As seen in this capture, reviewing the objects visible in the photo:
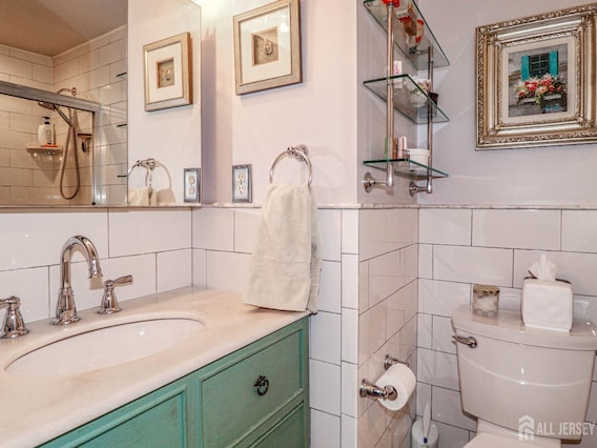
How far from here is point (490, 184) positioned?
5.09 ft

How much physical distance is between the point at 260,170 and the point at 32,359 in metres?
0.81

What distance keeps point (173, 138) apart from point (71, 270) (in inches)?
21.6

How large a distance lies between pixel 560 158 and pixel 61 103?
5.44ft

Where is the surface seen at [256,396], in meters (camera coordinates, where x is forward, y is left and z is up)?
(0.94, 0.10, -0.43)

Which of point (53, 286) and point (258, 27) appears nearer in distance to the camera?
point (53, 286)

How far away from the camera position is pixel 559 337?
1237 millimetres

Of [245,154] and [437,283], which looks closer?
[245,154]

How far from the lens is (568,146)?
1414 mm

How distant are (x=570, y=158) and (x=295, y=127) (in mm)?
1027

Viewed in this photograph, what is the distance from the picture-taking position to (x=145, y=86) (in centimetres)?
124

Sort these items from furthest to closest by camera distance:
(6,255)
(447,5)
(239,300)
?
(447,5) → (239,300) → (6,255)

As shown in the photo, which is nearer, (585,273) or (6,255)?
(6,255)

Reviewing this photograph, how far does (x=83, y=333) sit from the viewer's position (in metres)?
0.97

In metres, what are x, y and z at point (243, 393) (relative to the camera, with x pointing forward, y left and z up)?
(0.89, 0.13, -0.40)

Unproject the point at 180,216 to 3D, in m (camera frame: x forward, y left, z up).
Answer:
(1.42, 0.44, 0.03)

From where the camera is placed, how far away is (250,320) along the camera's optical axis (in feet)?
3.33

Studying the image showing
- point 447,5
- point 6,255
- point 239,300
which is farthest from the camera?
point 447,5

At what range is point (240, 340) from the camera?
2.86 ft

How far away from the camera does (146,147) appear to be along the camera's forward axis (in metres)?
1.26

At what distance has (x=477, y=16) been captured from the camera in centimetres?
154

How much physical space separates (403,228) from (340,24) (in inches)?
29.9

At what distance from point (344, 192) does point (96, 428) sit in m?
0.82
